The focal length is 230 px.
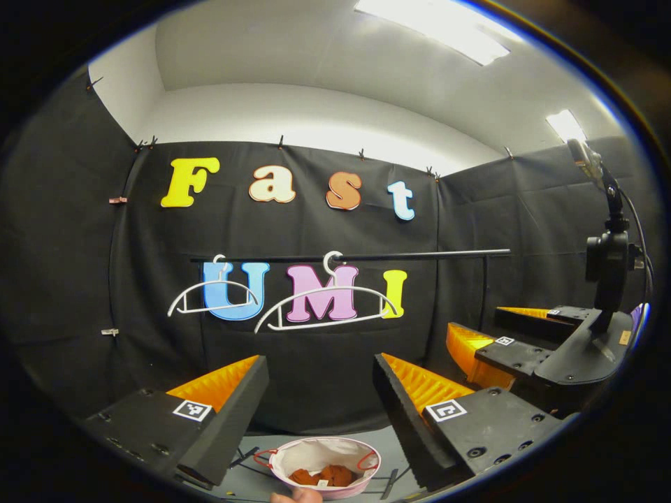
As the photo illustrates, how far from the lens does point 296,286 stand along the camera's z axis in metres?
1.005

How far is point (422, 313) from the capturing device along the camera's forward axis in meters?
1.245

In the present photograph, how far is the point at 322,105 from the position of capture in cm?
149.4

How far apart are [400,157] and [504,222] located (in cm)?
96.1

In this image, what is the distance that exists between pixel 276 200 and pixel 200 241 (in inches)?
17.77

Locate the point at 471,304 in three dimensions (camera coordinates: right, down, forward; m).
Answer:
(0.781, 0.338, 1.072)

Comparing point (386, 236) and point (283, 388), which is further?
point (386, 236)

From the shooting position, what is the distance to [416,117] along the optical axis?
6.040 feet

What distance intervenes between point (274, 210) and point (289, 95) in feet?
4.238

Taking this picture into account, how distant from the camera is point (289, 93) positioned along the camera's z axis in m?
1.413

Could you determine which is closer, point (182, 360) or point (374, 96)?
point (182, 360)

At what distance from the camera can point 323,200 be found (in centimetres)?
116.6

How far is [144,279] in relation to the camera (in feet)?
2.570

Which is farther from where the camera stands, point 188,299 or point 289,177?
point 289,177

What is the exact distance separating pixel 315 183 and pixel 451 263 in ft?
3.258

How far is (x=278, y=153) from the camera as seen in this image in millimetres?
1154

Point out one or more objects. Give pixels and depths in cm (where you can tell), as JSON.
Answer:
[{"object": "black rail", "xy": [363, 258], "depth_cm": 50.8}, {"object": "black mount", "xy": [608, 258]}, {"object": "grey floor", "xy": [251, 475]}, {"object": "round white hamper", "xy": [325, 464]}]

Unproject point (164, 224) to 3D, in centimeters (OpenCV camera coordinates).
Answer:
(-83.6, -15.7, 85.9)
